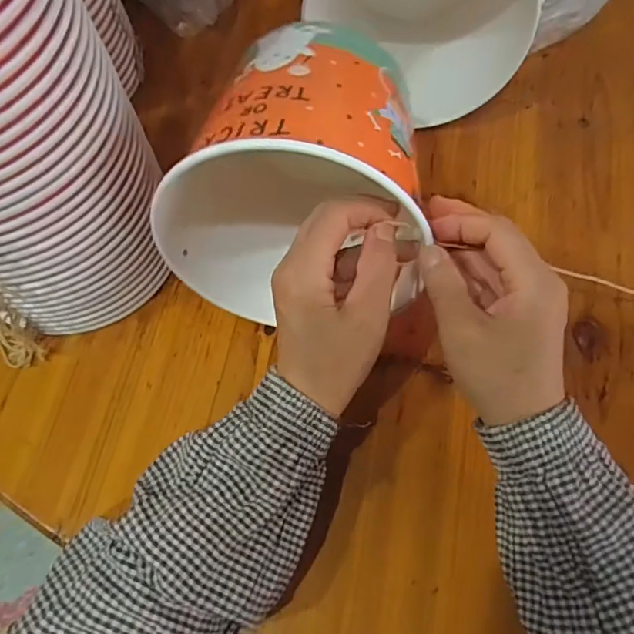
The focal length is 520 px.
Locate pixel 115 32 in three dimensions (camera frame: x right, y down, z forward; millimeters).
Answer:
(-171, -242, 454)

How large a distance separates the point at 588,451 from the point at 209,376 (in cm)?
24.2

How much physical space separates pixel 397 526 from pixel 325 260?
0.175m

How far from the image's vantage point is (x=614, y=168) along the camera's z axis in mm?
425

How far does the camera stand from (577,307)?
377 millimetres

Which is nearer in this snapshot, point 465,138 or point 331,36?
point 331,36

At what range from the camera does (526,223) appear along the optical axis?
40.6cm

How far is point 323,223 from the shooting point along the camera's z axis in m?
0.265

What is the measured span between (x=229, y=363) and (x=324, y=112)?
0.608ft

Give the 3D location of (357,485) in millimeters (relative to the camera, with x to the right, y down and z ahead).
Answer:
(27, 110, 331)

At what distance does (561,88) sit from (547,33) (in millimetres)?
48

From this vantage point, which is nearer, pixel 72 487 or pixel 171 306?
pixel 72 487

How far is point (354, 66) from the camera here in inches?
11.89

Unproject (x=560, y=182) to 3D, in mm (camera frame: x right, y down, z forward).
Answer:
(198, -109, 422)

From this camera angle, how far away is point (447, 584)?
303mm

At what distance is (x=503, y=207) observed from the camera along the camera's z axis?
1.349 feet

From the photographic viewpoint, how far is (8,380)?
0.371 m

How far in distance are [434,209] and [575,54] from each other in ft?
0.984

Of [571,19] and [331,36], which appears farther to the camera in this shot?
[571,19]

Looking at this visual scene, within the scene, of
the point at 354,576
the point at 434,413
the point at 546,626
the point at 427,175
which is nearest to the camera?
the point at 546,626

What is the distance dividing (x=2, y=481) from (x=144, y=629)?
6.22 inches

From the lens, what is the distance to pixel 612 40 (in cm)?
48.6

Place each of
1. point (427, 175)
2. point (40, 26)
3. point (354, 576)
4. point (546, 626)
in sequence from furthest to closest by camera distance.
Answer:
1. point (427, 175)
2. point (354, 576)
3. point (40, 26)
4. point (546, 626)
